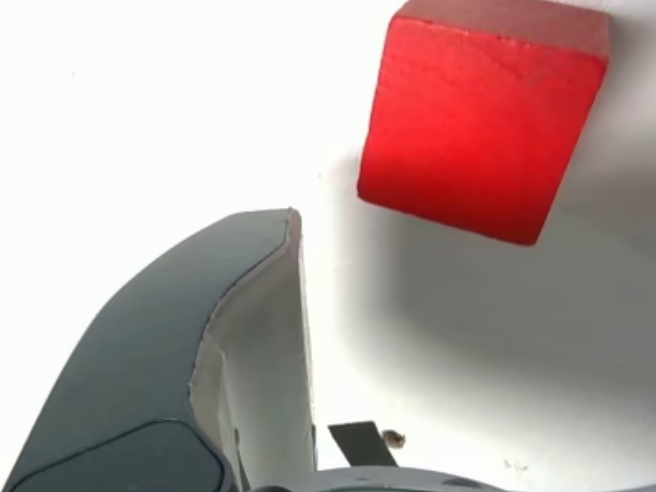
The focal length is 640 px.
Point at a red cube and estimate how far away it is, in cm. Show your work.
Position in the image: (484, 109)
Edge pixels: (376, 91), (582, 132)
Apparent size = √((582 - 376)² + (132 - 91)²) = 210 px
Actual size ≈ 3.9 cm
Depth = focal length · actual size / apparent size = 640 · 3.9 / 210 = 11.9 cm
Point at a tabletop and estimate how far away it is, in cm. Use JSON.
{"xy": [22, 94], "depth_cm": 21.3}
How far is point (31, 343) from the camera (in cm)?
29.0
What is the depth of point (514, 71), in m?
0.12
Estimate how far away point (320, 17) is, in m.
0.16
